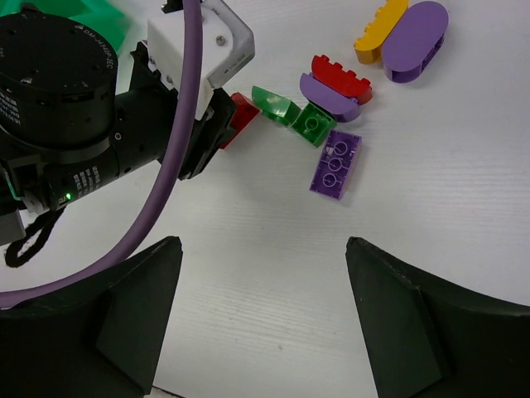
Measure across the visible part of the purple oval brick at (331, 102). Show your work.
Real size ≈ 6.4 cm
Opposite edges: (300, 85), (357, 116)
Apparent size = sqrt((357 - 300)^2 + (116 - 85)^2) = 65 px
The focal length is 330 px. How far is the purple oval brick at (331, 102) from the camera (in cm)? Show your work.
Distance from the camera = focal length * real size / apparent size = 330 * 6.4 / 65 = 32.5 cm
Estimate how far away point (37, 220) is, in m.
0.209
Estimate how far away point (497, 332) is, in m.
0.052
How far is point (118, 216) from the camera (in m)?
0.453
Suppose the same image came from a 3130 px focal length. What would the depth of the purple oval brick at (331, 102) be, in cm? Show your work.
Distance from the camera = focal length * real size / apparent size = 3130 * 6.4 / 65 = 308.2 cm
